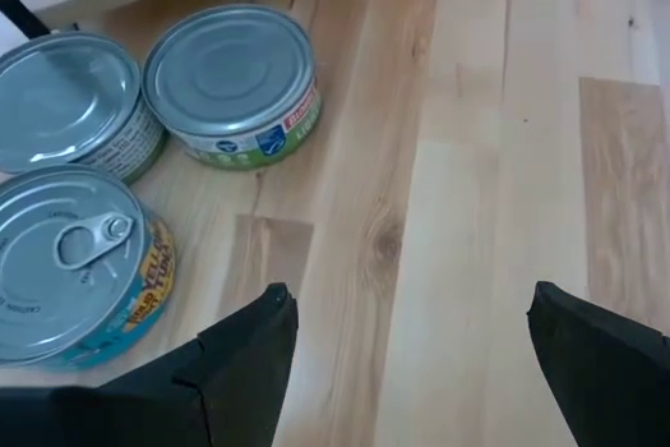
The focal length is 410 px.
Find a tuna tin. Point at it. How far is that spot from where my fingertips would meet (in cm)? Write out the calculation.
Where the fingertips would meet: at (412, 306), depth ≈ 11.0 cm
Tuna tin: at (68, 248), depth ≈ 16.4 cm
Forward = object depth − fingertip depth = 16.4 − 11.0 = 5.4 cm
Right of the fingertips ≈ -13.3 cm
Down from the fingertips ≈ -1.3 cm
Distance = √(forward² + right² + down²) = √(5.4² + (-13.3)² + (-1.3)²) = 14.4 cm
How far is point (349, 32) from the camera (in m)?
0.255
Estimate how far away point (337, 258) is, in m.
0.194
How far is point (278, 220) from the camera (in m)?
0.203
